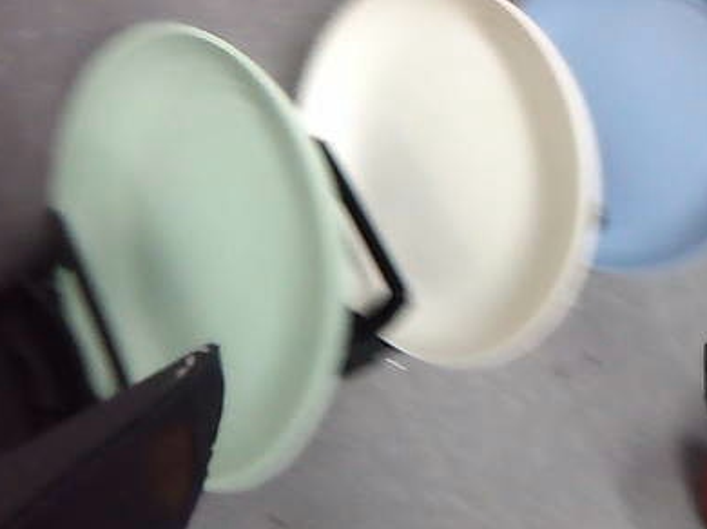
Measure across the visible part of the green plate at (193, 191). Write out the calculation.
Real size ≈ 20.5 cm
Edge pixels: (120, 34), (304, 442)
Size in the image = sqrt((304 - 120)^2 + (442 - 34)^2) = 448 px
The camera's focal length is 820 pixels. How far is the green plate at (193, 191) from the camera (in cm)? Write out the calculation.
Distance from the camera = focal length * real size / size in the image = 820 * 20.5 / 448 = 37.5 cm
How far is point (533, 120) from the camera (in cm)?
41.1
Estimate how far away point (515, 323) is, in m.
0.410
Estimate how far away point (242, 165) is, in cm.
37.1
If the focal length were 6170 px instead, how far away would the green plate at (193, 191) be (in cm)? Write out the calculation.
Distance from the camera = focal length * real size / size in the image = 6170 * 20.5 / 448 = 282.3 cm
